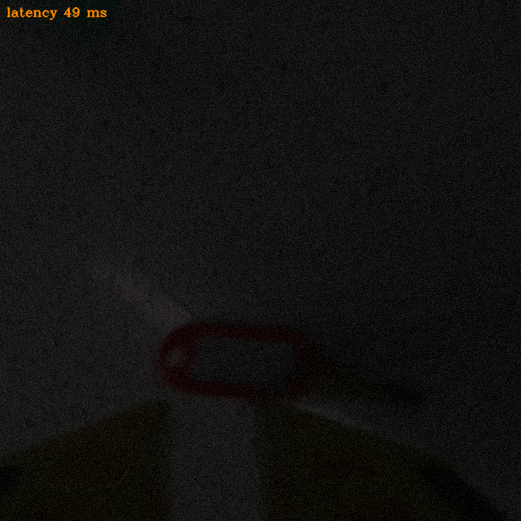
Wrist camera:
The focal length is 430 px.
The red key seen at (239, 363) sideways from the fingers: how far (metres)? 0.008m right
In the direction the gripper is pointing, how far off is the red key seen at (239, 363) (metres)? 0.031m
